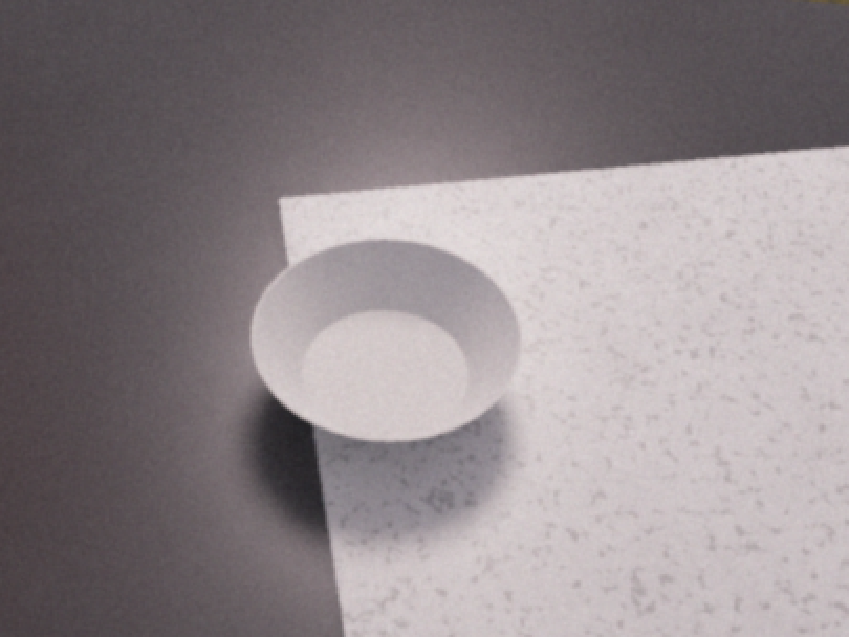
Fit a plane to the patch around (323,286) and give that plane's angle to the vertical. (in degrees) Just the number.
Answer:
37
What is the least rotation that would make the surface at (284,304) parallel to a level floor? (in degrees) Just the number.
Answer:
54
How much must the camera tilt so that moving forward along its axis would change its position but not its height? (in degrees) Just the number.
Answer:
47
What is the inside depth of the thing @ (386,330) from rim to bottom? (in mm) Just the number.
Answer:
26
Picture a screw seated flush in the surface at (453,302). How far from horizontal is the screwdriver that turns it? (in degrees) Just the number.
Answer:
37
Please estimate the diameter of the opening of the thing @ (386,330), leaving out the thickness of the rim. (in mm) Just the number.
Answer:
109
